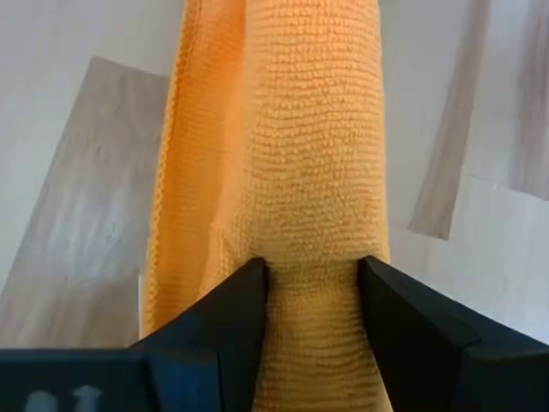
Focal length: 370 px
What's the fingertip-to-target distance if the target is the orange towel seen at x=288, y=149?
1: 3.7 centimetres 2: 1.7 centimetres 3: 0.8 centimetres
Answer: 1
